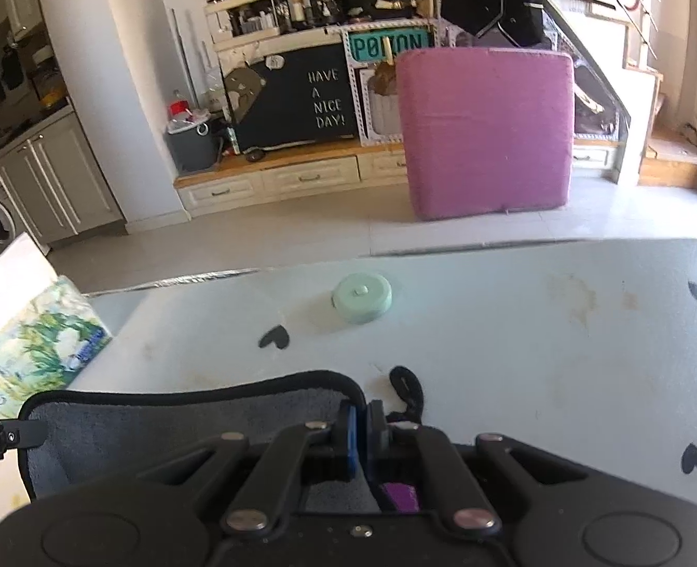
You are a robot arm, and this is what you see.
Need to know the nearer one: the small round pale-green lid or point [598, 53]. Write 'NOT_FOUND' for anything that's not in the picture.
The small round pale-green lid.

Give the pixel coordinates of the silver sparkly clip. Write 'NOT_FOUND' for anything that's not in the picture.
NOT_FOUND

is point [678, 194] nearer to camera compared to the pink cushion
True or false? Write 'NOT_FOUND' for anything that's not in the picture.
False.

